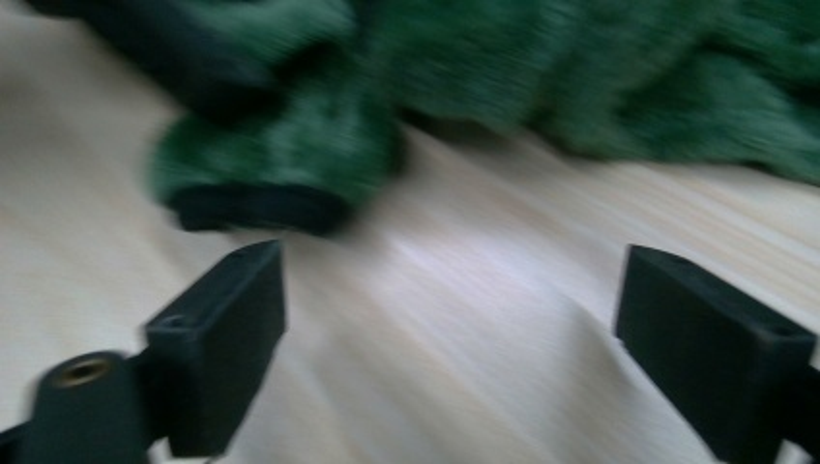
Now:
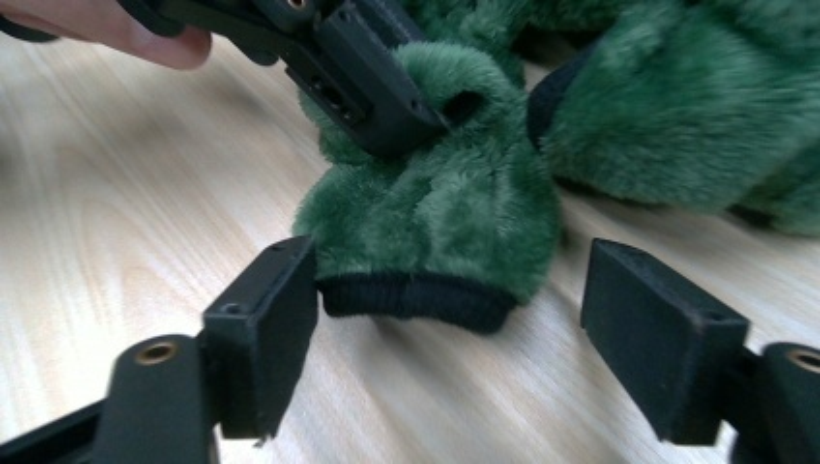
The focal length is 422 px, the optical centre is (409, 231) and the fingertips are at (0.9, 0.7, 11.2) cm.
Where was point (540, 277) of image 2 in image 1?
[368, 186]
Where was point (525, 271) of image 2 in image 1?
[352, 179]
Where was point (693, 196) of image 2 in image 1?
[491, 110]
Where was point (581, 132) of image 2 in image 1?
[392, 52]
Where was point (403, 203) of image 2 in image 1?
[248, 128]
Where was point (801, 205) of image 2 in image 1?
[580, 126]
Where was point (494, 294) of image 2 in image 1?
[325, 198]
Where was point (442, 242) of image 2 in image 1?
[280, 157]
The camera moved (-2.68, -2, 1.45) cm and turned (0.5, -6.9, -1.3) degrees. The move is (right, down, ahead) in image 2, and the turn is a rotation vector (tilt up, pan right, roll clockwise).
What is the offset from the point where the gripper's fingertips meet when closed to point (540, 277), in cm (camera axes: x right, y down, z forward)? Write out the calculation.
In image 1: (368, 186)
Lens distortion: small
Corrected for the turn = (368, 186) rotated by (-0.5, 6.9, 1.3) degrees = (420, 190)
Parallax in x = 420 - 540 = -120 px
Pixels from centre = 420 - 409 = 11 px
Depth = (focal length * move right - pixels from centre * move ahead) / parallax = (422 * (-2.68) - 11 * 1.45) / (-120) = (-1130.96 - 15.95) / (-120) = -1146.91 / (-120) = 9.6 cm
Right of the camera = (x - centre x) * depth / focal length = (540 - 409) * 9.6 / 422 = 3.0 cm
Down from the camera = (y - centre y) * depth / focal length = (277 - 231) * 9.6 / 422 = 1.0 cm
Offset = (right, down, depth) - fingertips = (3.0, 1.0, 9.6) - (0.9, 0.7, 11.2) = (2.1, 0.3, -1.6) cm
Would the fingertips close on that exact spot? maybe
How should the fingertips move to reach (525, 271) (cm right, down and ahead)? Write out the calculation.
In image 1: (352, 179)
Lens distortion: small
Corrected for the turn = (352, 179) rotated by (-0.5, 6.9, 1.3) degrees = (404, 182)
Parallax in x = 404 - 525 = -121 px
Pixels from centre = 404 - 409 = -5 px
Depth = (focal length * move right - pixels from centre * move ahead) / parallax = (422 * (-2.68) - (-5) * 1.45) / (-121) = (-1130.96 - (-7.25)) / (-121) = -1123.71 / (-121) = 9.3 cm
Right of the camera = (x - centre x) * depth / focal length = (525 - 409) * 9.3 / 422 = 2.6 cm
Down from the camera = (y - centre y) * depth / focal length = (271 - 231) * 9.3 / 422 = 0.9 cm
Offset = (right, down, depth) - fingertips = (2.6, 0.9, 9.3) - (0.9, 0.7, 11.2) = (1.7, 0.2, -1.9) cm
Would the fingertips close on that exact spot? yes
